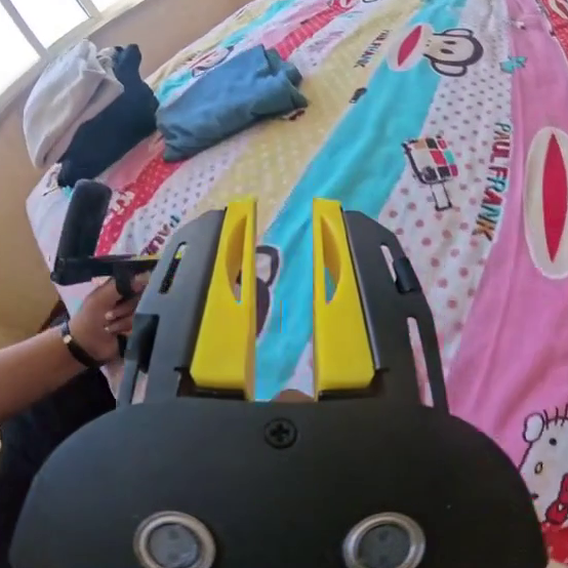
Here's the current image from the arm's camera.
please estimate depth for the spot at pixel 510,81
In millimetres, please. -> 259 millimetres
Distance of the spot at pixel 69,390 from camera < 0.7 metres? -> Yes
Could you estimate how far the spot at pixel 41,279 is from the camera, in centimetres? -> 118.5 centimetres
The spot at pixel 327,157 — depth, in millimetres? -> 304 millimetres
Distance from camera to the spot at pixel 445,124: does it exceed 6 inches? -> Yes
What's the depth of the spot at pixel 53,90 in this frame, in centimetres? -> 36.2 centimetres
